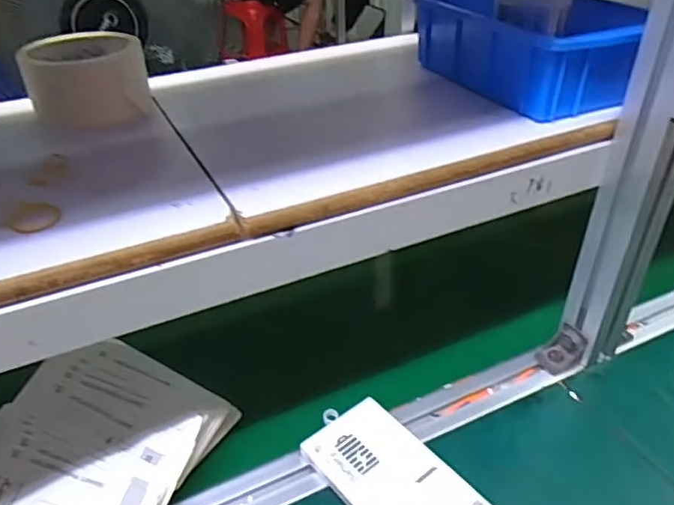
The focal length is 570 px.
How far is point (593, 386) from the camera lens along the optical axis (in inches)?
20.63

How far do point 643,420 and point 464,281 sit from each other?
0.410m

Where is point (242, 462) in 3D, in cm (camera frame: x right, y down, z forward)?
(-7.9, 17.5, 47.4)

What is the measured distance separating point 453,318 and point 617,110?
504mm

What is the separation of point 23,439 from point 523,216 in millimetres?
687

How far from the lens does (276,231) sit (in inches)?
13.91

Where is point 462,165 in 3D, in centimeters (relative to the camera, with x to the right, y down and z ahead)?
(8.6, -6.0, 39.5)

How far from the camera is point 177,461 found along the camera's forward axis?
1.386 feet

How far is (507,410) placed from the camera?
0.506 metres

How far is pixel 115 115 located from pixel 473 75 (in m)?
0.313

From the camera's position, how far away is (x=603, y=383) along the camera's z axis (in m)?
0.526

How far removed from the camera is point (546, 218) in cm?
84.8

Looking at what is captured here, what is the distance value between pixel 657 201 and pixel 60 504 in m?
0.504

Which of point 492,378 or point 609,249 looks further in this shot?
point 492,378

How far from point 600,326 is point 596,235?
0.088 m

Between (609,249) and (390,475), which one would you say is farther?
(609,249)

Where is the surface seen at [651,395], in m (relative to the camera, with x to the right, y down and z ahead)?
(0.281, 0.128, 0.515)

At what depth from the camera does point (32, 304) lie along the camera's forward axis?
0.991 feet

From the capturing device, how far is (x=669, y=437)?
0.487 m

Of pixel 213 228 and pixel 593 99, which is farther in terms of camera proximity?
pixel 593 99

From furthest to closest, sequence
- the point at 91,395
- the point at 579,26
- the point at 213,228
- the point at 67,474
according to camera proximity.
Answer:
the point at 579,26
the point at 91,395
the point at 67,474
the point at 213,228

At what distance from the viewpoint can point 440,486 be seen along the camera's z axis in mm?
432

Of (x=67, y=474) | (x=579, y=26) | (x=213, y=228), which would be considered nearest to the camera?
(x=213, y=228)
